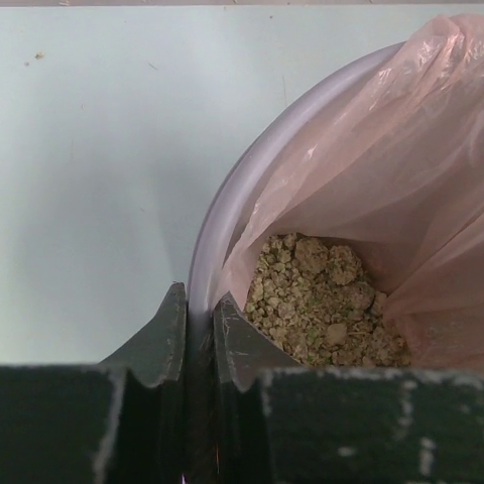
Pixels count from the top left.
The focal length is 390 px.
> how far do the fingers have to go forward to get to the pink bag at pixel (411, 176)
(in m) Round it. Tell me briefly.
Around 0.07 m to go.
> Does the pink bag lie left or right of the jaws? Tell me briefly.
Confirmed: right.
